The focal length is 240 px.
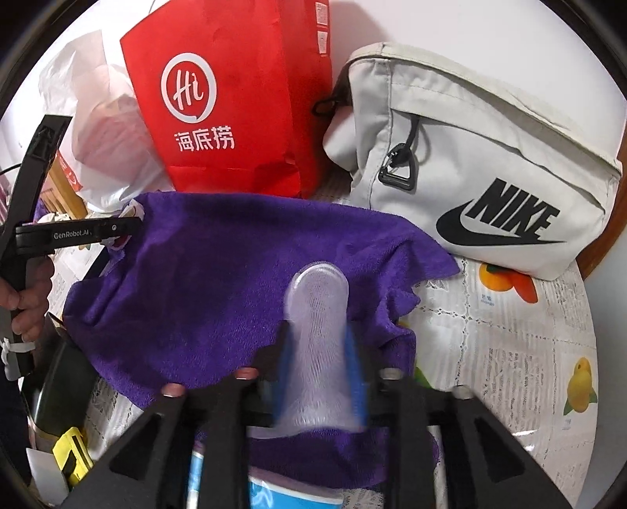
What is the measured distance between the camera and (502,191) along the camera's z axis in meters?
0.145

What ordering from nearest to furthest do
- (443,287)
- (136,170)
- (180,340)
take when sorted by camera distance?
(180,340) < (443,287) < (136,170)

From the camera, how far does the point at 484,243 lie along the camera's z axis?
0.181m

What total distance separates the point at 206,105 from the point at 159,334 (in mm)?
225

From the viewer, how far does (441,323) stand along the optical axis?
180 mm

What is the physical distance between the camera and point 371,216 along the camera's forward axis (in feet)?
0.671

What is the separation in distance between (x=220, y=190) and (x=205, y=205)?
3.8cm

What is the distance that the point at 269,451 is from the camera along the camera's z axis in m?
0.126

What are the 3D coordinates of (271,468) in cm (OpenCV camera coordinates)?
(-3.1, 13.4, 11.6)

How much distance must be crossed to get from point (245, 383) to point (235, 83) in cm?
22.7

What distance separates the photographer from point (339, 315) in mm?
135

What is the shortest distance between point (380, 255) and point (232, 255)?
5.53 inches

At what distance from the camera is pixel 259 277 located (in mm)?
211

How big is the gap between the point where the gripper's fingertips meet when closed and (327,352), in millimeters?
15

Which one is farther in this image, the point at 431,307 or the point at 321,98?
the point at 321,98

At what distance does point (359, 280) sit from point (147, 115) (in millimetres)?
330

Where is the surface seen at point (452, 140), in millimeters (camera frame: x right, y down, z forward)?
(102, -96, 145)

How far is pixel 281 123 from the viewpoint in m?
0.189

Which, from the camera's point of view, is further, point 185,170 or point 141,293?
point 185,170

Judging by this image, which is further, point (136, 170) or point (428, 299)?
point (136, 170)

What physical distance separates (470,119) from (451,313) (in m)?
0.161

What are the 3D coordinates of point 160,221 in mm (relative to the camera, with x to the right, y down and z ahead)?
(-207, -60, 263)

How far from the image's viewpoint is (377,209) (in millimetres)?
214

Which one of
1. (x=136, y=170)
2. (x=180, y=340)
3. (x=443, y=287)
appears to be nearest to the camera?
(x=180, y=340)

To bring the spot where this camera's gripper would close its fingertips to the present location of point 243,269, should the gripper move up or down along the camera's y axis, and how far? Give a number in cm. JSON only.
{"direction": "up", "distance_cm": 3.4}

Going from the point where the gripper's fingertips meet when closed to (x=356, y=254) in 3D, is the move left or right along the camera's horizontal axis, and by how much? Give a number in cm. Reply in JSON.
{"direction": "right", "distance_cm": 3.0}

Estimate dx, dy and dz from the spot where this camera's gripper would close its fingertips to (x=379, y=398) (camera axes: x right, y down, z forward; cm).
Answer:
(1.8, 0.6, -6.2)
